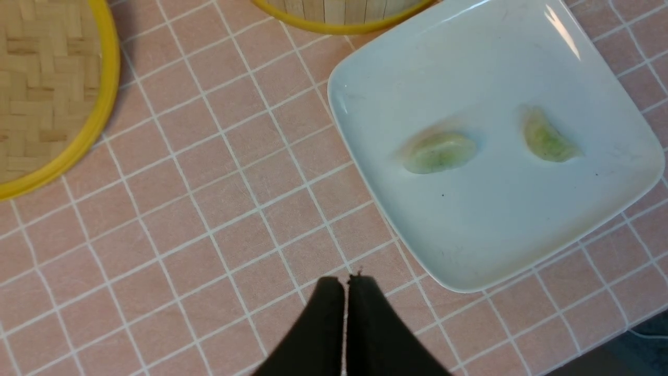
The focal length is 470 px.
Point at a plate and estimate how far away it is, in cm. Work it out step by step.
Position in the image: (481, 59)
Edge pixels: (377, 202), (603, 60)
Size in pixels = √((603 − 377)² + (202 − 60)²) = 267 px
Physical size ≈ 23.9 cm
Depth = focal length × physical size ÷ size in pixels = 470 × 23.9 ÷ 267 = 42.1 cm
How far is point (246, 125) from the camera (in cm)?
42.7
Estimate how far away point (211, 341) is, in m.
0.399
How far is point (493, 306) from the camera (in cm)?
40.8
